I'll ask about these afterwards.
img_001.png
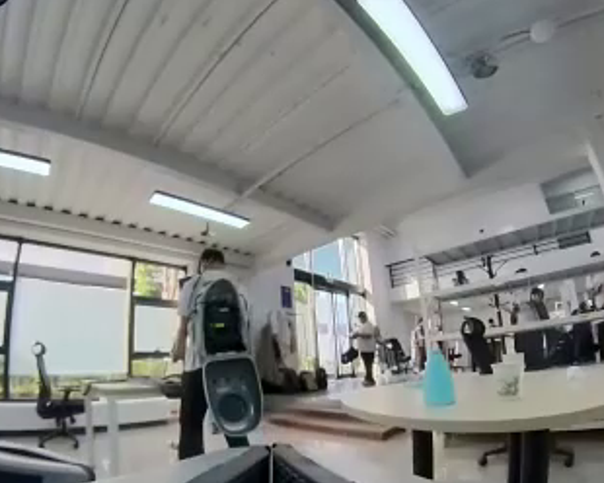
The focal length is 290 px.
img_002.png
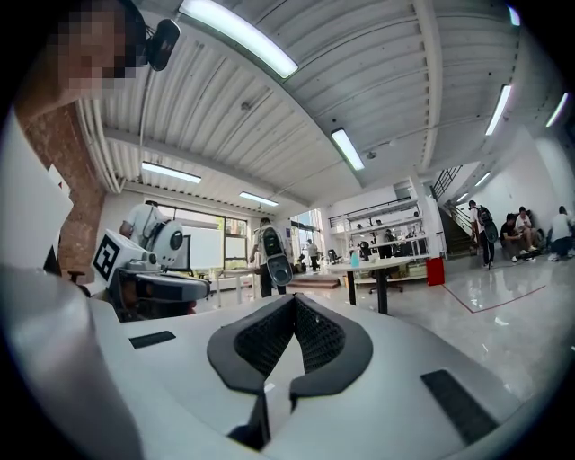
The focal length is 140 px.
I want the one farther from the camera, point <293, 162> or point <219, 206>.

point <219, 206>

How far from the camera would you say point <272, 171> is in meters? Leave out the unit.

3.02

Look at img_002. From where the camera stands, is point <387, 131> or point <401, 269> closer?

point <387, 131>

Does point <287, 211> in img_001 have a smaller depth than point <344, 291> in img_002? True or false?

false

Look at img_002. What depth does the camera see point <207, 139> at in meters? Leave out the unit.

1.88

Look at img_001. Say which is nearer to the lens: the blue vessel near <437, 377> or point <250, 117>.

blue vessel near <437, 377>

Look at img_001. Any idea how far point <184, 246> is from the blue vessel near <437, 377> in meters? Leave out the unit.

4.51

